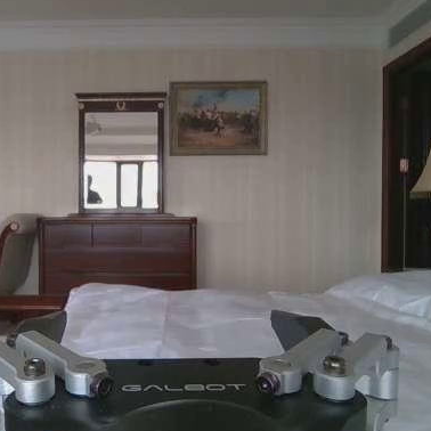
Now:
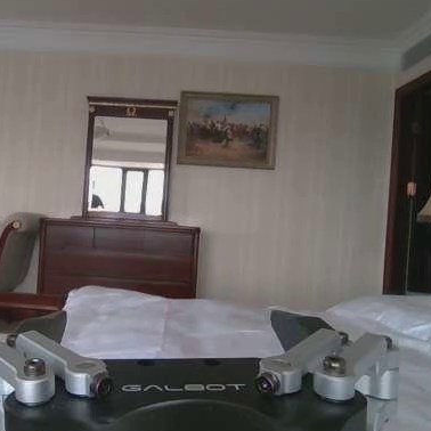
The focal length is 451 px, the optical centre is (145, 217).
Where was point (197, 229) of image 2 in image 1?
[194, 219]
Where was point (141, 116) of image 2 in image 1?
[132, 110]
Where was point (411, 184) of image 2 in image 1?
[403, 160]
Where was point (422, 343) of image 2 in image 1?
[418, 319]
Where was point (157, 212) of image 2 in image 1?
[154, 204]
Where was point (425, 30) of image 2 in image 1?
[409, 5]
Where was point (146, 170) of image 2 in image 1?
[140, 162]
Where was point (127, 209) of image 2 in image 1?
[123, 203]
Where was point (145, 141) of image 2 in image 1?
[137, 134]
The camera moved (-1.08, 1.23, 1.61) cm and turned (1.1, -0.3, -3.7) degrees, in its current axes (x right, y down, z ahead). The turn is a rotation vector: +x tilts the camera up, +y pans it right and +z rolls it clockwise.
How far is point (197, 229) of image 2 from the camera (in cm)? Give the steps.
In image 1: (194, 219)
Lens distortion: small
Without the rotation = (194, 219) rotated by (-1.1, 0.3, 3.7) degrees = (196, 231)
Shift in y = 231 - 229 = 2 px, too small to triangulate
Depth: about 323.4 cm
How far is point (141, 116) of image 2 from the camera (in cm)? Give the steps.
In image 1: (132, 110)
Lens distortion: small
Without the rotation = (132, 110) rotated by (-1.1, 0.3, 3.7) degrees = (141, 119)
Shift in y = 119 - 116 = 3 px, too small to triangulate
Depth: about 367.3 cm
